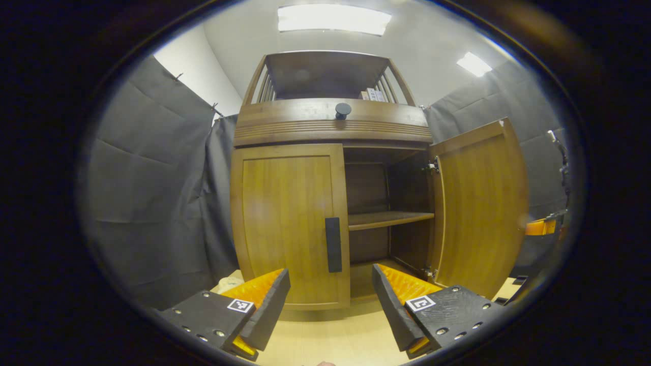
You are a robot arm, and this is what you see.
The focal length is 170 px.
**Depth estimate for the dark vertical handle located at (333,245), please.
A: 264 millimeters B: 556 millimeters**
A

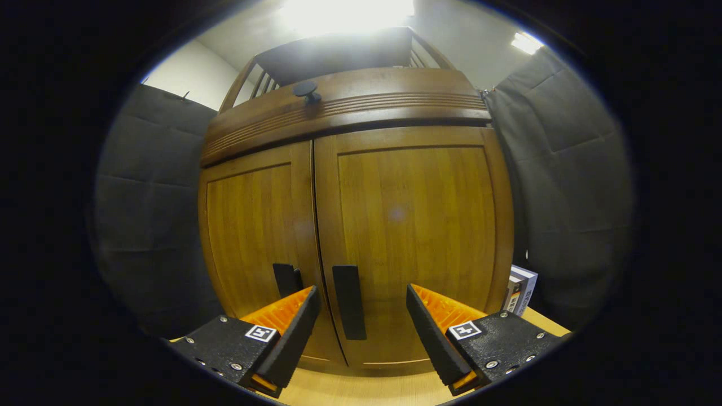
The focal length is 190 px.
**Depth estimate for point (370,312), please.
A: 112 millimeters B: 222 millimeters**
B

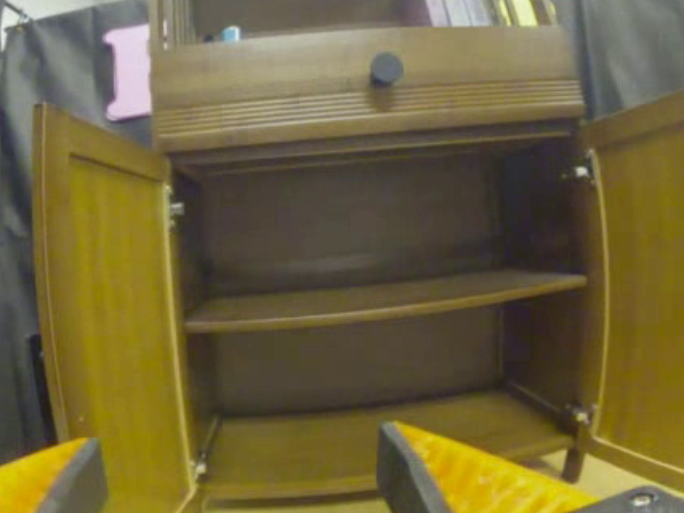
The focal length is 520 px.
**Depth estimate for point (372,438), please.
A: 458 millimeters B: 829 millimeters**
B

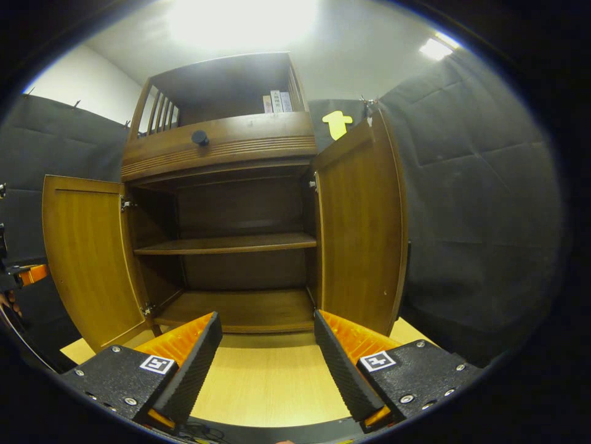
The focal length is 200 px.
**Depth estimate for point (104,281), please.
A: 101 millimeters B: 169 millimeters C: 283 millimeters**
C

